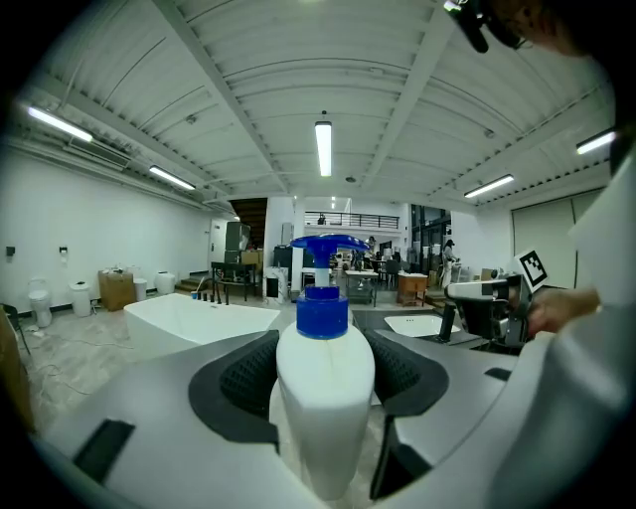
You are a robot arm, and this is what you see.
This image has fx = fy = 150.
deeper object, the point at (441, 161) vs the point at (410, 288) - the point at (410, 288)
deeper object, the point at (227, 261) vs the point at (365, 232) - the point at (365, 232)
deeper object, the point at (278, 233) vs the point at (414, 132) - the point at (278, 233)
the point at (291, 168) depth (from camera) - 2.94 m
